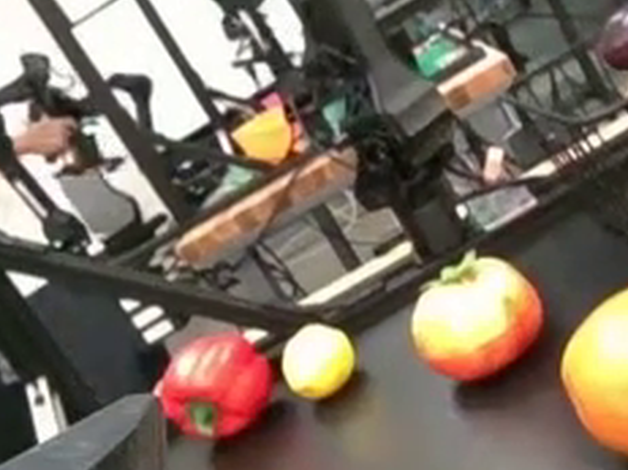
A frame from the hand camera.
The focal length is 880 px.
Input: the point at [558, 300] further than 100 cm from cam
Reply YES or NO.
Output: NO.
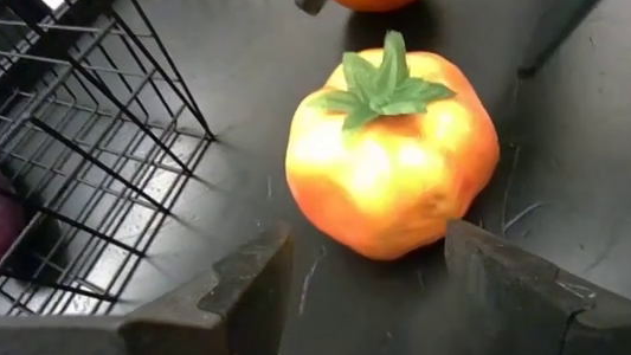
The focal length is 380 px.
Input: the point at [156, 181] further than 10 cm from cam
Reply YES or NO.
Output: YES.
